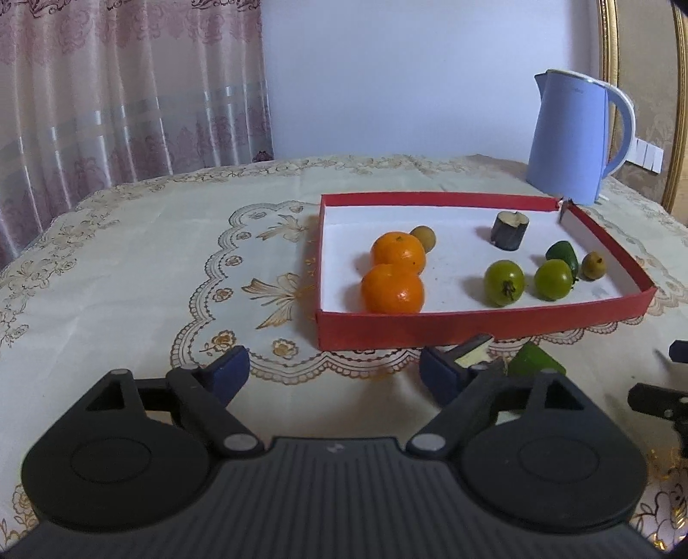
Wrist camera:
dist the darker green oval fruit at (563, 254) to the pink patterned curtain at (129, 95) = 1004 mm
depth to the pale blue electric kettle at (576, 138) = 384 mm
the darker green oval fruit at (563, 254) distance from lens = 243 mm
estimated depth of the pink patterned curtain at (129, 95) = 652 mm
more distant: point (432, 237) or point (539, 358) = Point (432, 237)
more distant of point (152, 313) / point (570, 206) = Point (570, 206)
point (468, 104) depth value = 925 mm
